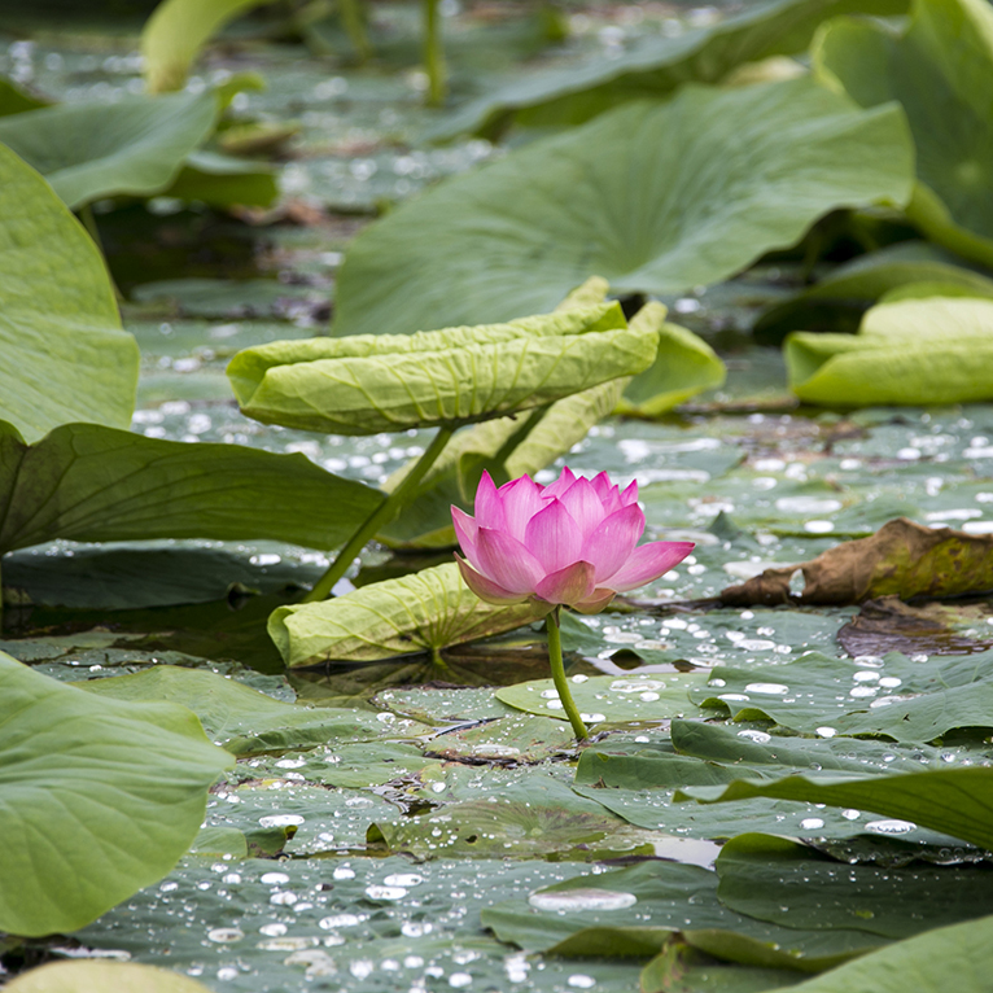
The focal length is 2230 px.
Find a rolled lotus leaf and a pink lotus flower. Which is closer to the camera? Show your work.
Rolled lotus leaf: at (436, 372), depth ≈ 175.7 cm
Pink lotus flower: at (559, 543), depth ≈ 156.3 cm
Depths: 156.3 < 175.7
Closer to the camera: pink lotus flower
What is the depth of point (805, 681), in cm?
176.8
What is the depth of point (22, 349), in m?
1.999
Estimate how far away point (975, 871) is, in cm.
146.0
